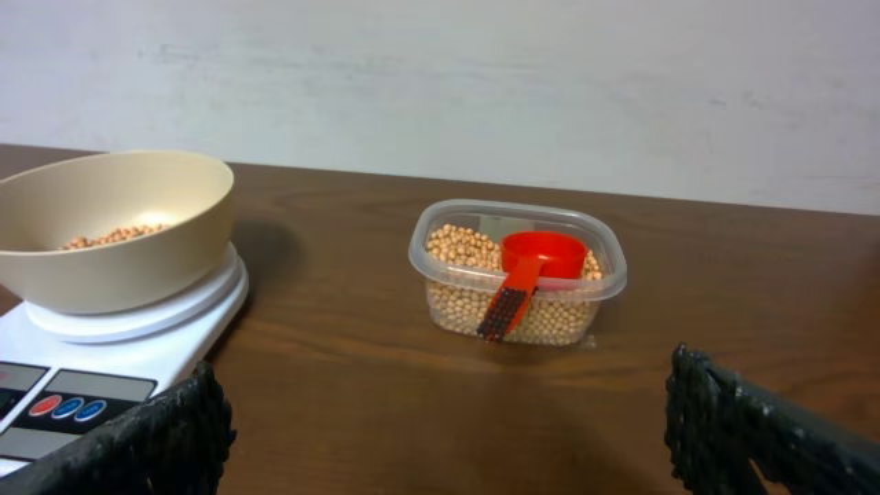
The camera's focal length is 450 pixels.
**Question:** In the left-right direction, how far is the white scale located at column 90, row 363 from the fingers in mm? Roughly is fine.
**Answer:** left 224 millimeters

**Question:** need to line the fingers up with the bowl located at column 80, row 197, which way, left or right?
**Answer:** left

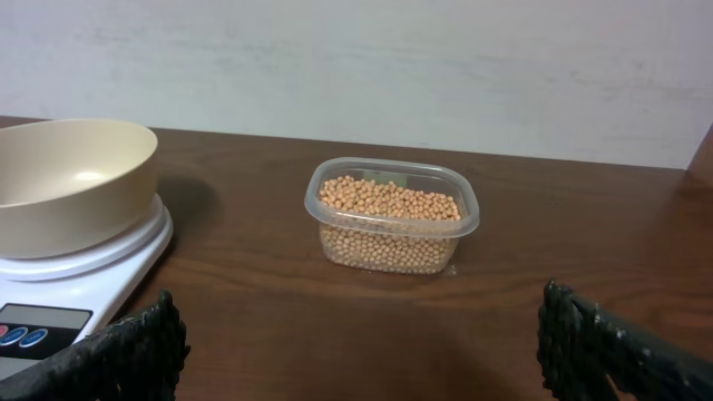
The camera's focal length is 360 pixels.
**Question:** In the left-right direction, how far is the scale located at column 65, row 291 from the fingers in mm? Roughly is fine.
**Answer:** left 227 millimeters

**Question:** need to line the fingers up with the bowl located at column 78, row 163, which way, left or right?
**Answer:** left

